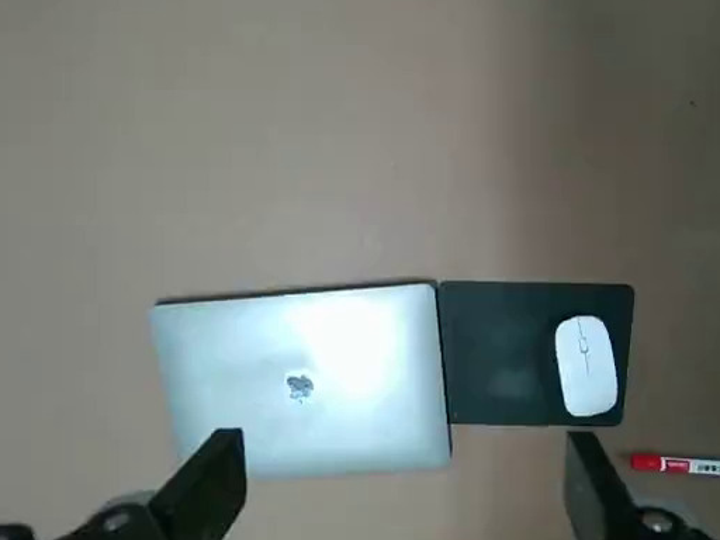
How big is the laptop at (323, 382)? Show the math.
Physical size: about 30.5 cm
Edge pixels: (168, 396), (441, 373)
Apparent size = sqrt((441 - 168)^2 + (396 - 373)^2) = 274 px
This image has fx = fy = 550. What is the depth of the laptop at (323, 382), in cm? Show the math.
Distance = focal length * physical size / apparent size = 550 * 30.5 / 274 = 61.2 cm
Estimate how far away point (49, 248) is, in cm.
57.5
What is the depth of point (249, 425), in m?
0.605
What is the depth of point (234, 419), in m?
0.604
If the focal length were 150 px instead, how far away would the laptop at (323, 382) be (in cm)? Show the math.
Distance = focal length * physical size / apparent size = 150 * 30.5 / 274 = 16.7 cm
